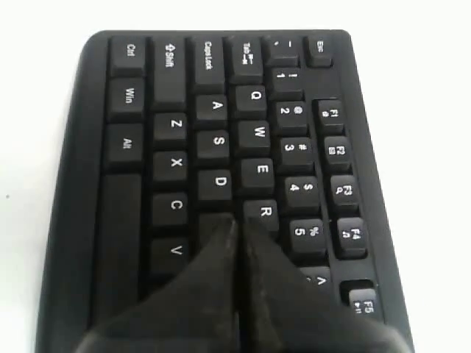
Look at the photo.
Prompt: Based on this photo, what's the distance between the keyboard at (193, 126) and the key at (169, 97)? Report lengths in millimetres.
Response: 18 mm

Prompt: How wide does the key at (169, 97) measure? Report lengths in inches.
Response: 0.6 in

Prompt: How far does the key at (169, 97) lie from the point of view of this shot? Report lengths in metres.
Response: 0.169 m

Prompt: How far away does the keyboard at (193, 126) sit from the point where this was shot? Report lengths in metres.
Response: 0.167 m

